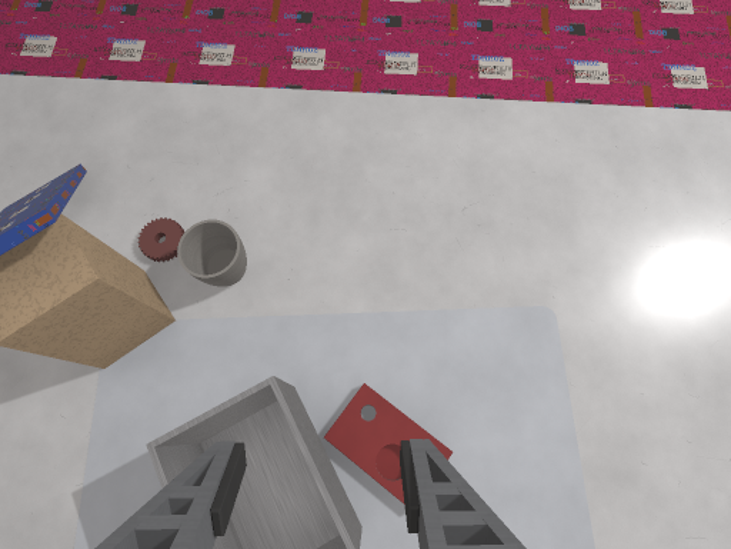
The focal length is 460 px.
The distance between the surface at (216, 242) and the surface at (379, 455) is 0.271 meters.
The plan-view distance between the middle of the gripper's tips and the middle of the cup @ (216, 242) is 0.223 meters.
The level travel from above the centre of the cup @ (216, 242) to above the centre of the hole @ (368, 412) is 0.214 meters.
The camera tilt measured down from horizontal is 72 degrees.
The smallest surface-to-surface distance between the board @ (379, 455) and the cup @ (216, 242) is 0.165 meters.
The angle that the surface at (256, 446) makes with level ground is 0 degrees.
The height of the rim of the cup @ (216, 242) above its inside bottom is 0.054 meters.
